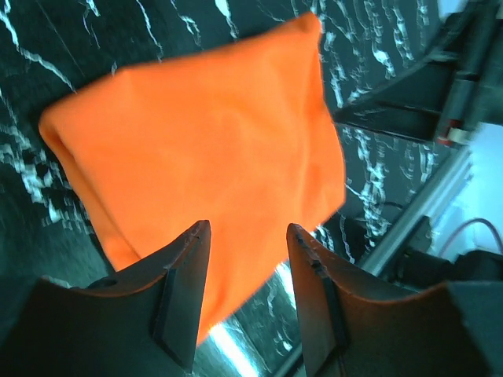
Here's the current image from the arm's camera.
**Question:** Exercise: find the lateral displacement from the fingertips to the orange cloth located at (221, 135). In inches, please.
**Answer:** 0.9 inches left.

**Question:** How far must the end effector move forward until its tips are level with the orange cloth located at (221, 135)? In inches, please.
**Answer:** Around 3.9 inches.

